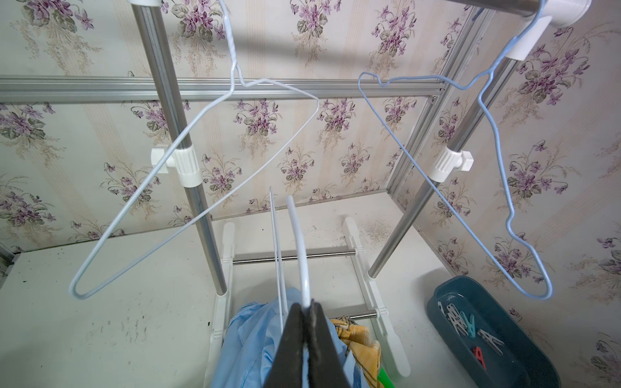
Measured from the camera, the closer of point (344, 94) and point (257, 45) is point (257, 45).
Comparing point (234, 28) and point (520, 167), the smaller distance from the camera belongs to point (234, 28).
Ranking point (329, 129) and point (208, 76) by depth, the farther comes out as point (329, 129).
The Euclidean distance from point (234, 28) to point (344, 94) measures 28 cm.
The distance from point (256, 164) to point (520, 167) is 69 cm.
